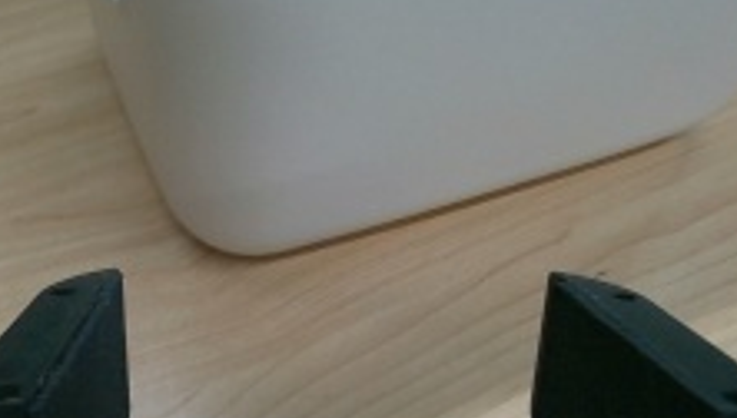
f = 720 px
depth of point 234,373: 23 centimetres
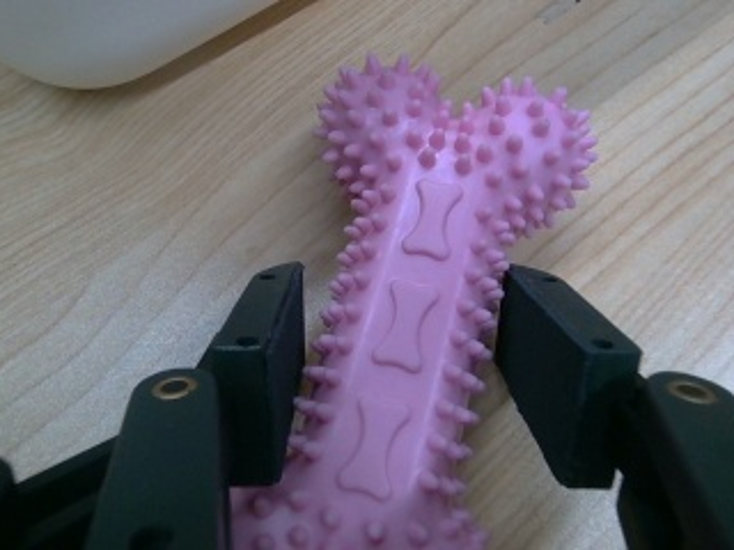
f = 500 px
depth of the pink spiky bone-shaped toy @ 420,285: 8 centimetres
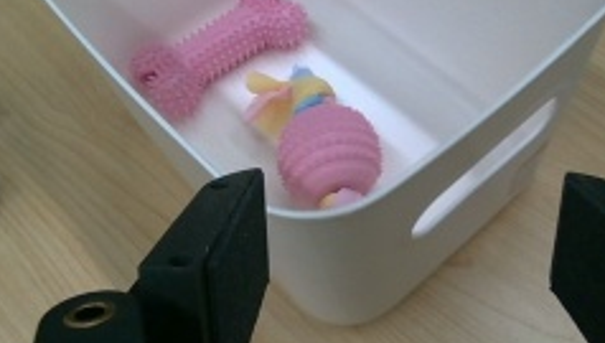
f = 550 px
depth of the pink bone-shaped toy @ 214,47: 37 centimetres
